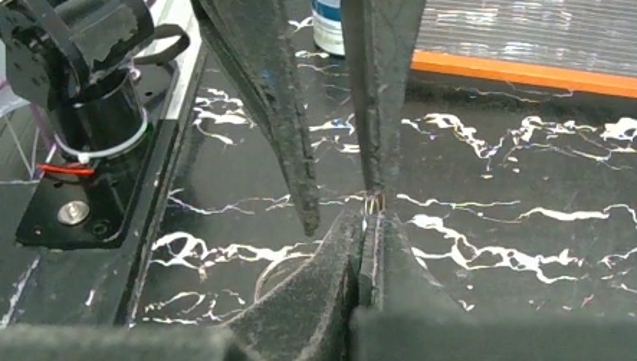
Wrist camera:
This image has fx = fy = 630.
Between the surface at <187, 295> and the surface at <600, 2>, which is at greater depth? the surface at <600, 2>
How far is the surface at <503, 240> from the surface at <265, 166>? 18.4 centimetres
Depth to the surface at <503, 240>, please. 41.7 centimetres
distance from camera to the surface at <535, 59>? 54.4 centimetres
